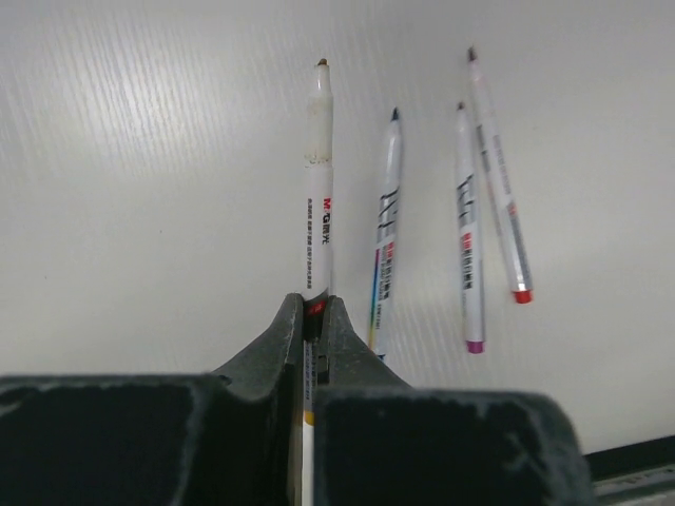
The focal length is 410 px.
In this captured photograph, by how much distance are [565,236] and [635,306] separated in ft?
0.196

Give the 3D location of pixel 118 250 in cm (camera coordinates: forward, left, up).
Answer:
(21.2, 11.2, 0.3)

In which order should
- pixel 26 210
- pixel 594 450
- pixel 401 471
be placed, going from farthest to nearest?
1. pixel 594 450
2. pixel 26 210
3. pixel 401 471

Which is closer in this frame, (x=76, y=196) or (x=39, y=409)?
(x=39, y=409)

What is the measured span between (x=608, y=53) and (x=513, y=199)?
0.290ft

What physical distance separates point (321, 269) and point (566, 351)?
0.175 metres

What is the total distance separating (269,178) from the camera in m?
0.211

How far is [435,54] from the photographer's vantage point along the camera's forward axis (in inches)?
8.11

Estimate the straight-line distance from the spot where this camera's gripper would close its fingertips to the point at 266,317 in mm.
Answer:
83

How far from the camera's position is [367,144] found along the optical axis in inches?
8.29

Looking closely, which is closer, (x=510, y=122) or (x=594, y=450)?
(x=510, y=122)

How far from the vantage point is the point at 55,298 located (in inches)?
8.41

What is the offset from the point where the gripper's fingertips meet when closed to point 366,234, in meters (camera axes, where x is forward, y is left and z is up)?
(0.068, -0.015, 0.030)

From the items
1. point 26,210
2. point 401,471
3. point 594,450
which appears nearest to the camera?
point 401,471

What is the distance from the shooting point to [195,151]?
0.207m

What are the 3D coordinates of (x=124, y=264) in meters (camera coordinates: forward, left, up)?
(0.213, 0.110, -0.004)

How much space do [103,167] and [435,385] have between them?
210mm

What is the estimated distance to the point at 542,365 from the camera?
234mm

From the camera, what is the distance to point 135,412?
0.033 m

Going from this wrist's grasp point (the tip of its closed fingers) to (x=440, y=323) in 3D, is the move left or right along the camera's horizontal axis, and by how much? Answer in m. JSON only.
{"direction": "right", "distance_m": 0.056}

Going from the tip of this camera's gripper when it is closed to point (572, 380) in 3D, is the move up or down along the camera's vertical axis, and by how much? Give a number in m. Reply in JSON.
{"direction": "down", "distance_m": 0.053}

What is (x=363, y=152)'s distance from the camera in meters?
0.211

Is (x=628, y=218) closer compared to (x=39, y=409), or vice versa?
(x=39, y=409)

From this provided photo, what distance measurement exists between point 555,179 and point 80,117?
0.245 meters

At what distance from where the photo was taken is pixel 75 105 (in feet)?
0.658

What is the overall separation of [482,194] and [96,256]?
0.203 meters

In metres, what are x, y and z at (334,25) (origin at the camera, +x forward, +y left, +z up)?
(0.202, 0.001, 0.113)
